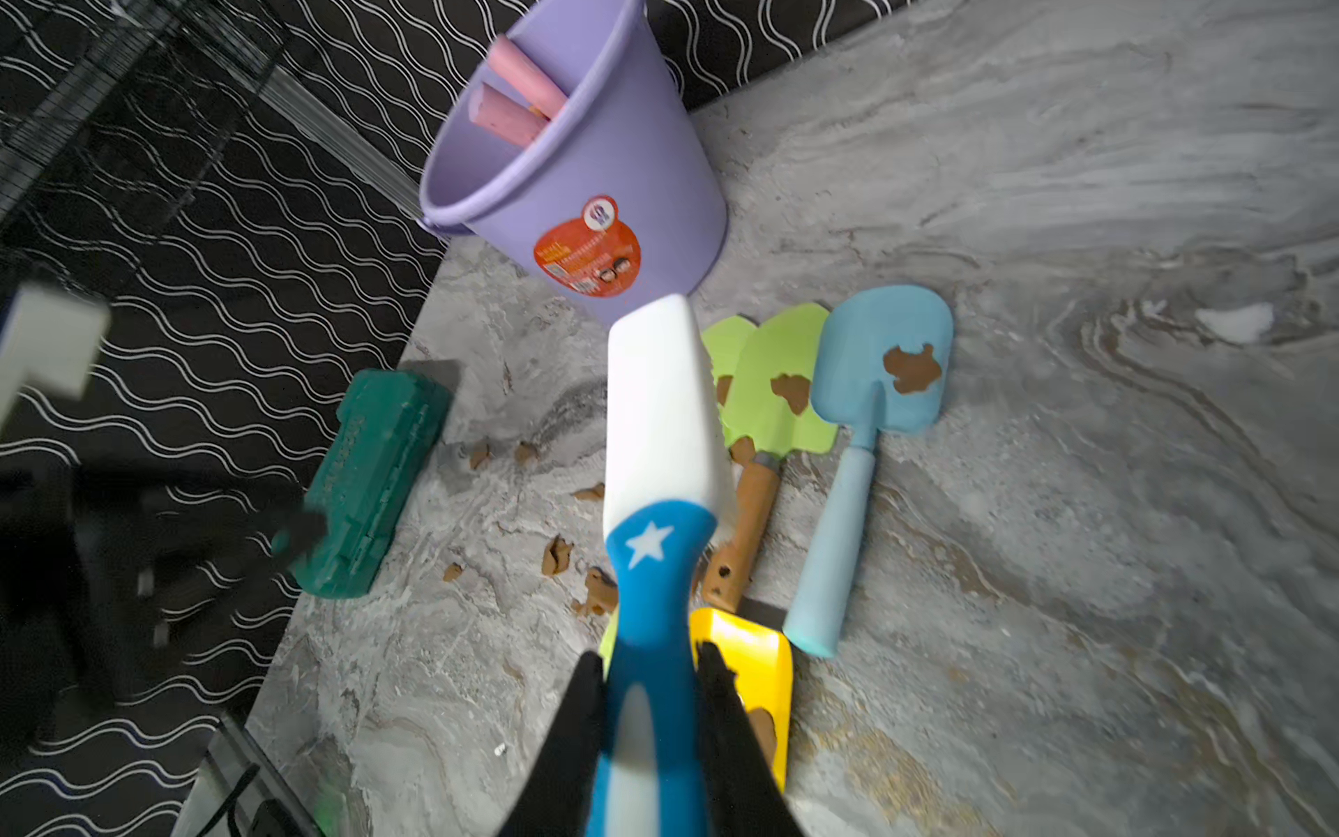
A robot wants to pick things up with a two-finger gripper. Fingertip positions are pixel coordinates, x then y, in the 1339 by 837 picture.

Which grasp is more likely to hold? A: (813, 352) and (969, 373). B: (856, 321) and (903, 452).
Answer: A

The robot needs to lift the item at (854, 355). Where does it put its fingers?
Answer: [[811, 357], [971, 365]]

